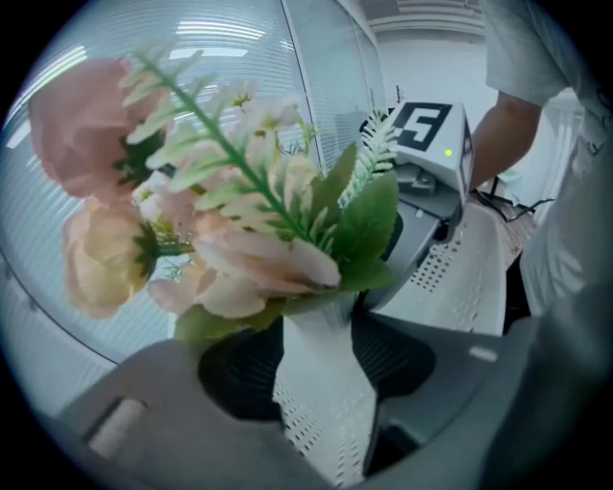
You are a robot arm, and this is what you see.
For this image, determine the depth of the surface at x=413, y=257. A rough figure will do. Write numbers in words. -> ten centimetres
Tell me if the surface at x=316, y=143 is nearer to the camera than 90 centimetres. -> yes
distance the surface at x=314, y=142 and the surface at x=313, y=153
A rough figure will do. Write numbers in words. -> six centimetres
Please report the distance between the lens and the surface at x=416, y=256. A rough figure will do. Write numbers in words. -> ten centimetres
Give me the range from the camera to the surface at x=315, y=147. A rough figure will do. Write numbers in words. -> sixty centimetres
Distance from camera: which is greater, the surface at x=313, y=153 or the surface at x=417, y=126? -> the surface at x=313, y=153
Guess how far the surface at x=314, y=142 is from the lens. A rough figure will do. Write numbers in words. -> sixty centimetres
